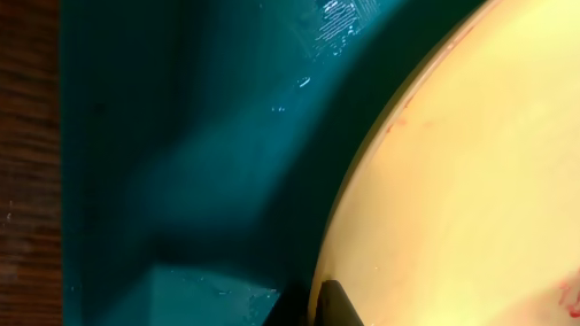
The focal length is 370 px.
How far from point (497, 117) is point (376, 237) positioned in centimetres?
4.3

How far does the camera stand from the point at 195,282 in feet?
0.316

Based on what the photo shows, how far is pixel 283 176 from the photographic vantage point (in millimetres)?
89

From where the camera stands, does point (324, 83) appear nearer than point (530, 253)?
Yes

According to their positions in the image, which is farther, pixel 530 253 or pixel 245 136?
pixel 530 253

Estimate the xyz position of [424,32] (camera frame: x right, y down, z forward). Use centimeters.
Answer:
(3.0, -2.9, 8.1)

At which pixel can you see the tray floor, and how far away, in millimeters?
(174,131), 82 millimeters

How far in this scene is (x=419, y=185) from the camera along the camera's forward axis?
0.093 metres

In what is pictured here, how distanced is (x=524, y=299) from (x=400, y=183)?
0.068 metres

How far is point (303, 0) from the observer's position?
7.5 cm

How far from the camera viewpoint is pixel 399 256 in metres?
0.101

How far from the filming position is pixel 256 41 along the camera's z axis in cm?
7.7

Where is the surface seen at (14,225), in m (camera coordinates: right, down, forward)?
(-0.062, 0.014, 0.087)

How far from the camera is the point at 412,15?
0.079 meters

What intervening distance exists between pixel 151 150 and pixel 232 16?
0.033m

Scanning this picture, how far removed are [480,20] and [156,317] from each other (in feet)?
0.354

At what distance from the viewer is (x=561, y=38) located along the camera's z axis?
0.280ft
